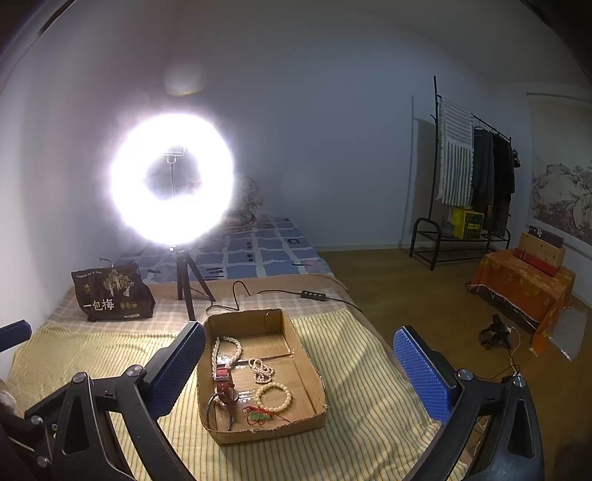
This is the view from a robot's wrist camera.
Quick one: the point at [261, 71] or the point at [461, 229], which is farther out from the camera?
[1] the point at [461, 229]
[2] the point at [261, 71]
1
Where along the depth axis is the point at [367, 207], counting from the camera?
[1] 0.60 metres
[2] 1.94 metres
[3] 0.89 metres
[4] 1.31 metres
2
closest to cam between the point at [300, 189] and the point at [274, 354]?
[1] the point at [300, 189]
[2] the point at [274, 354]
2
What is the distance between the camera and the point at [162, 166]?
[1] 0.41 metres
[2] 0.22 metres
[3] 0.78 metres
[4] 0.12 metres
1
